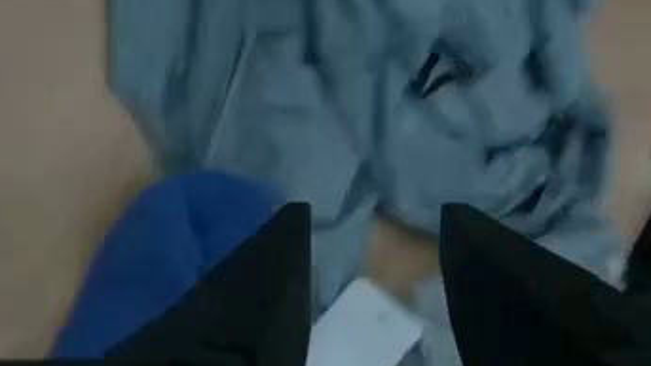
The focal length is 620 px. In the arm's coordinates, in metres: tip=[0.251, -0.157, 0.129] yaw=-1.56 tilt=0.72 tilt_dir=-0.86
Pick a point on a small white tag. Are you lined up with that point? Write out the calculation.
Small white tag: at (355, 347)
Going straight down, the gripper lands at: (166, 212)
Offset right in the picture ≈ 0.083 m
Offset up in the picture ≈ -0.058 m
Picture right, in the arm's axes = (cos(yaw), sin(yaw)) = (cos(-1.56), sin(-1.56)) = (0.011, -1.000)
Picture up, in the arm's axes = (-sin(yaw), cos(yaw)) = (1.000, 0.011)
Move = offset right × picture right + offset up × picture up = 0.083 × (0.011, -1.000) + (-0.058) × (1.000, 0.011) = (-0.057, -0.084) m
Goal = tip + move = (0.251, -0.157) + (-0.057, -0.084) = (0.194, -0.241) m
Distance to move = √((-0.057)² + (-0.084)²) = 0.102 m
Lined up (within 0.02 m)? 0.102 ≥ 0.02, so no
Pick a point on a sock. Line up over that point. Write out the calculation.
Sock: at (175, 262)
Going straight down, the gripper lands at: (166, 212)
Offset right in the picture ≈ 0.005 m
Offset up in the picture ≈ -0.017 m
Picture right, in the arm's axes = (cos(yaw), sin(yaw)) = (cos(-1.56), sin(-1.56)) = (0.011, -1.000)
Picture up, in the arm's axes = (-sin(yaw), cos(yaw)) = (1.000, 0.011)
Move = offset right × picture right + offset up × picture up = 0.005 × (0.011, -1.000) + (-0.017) × (1.000, 0.011) = (-0.017, -0.005) m
Goal = tip + move = (0.251, -0.157) + (-0.017, -0.005) = (0.234, -0.162) m
Distance to move = √((-0.017)² + (-0.005)²) = 0.018 m
Already lined up (within 0.02 m)? 0.018 < 0.02, so yes
